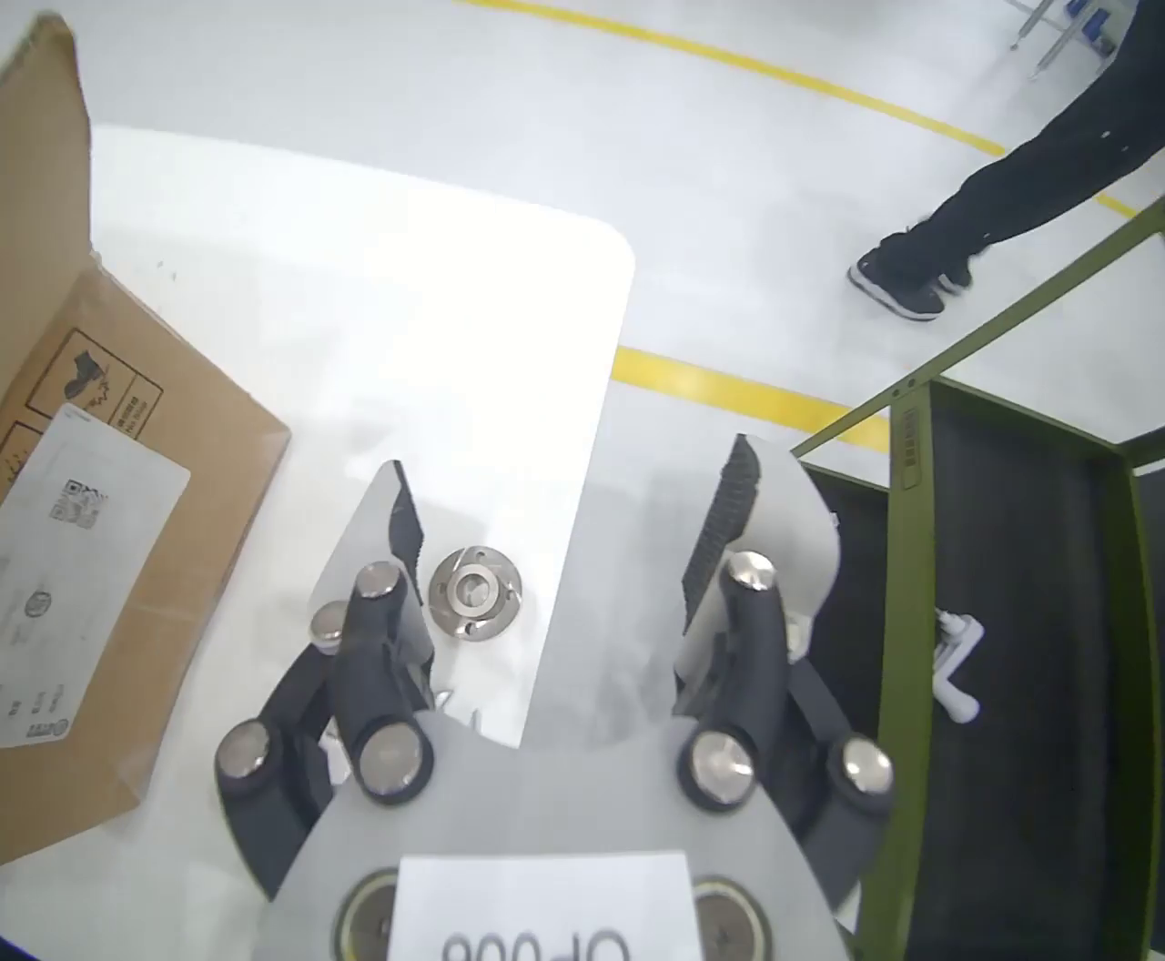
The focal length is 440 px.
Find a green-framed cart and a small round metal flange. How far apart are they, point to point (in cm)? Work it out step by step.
Green-framed cart: at (1003, 564), depth ~ 50.6 cm
Small round metal flange: at (473, 593), depth ~ 25.6 cm
Gap across the image ~ 61.0 cm
Depth gap = 50.6 - 25.6 = 25.0 cm
Total distance = sqrt(gap across the image**2 + depth gap**2) = sqrt(61.0**2 + 25.0**2) = 65.9 cm
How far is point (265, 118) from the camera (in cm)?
122.5
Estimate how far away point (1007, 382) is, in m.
1.128
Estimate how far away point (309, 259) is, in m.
0.348
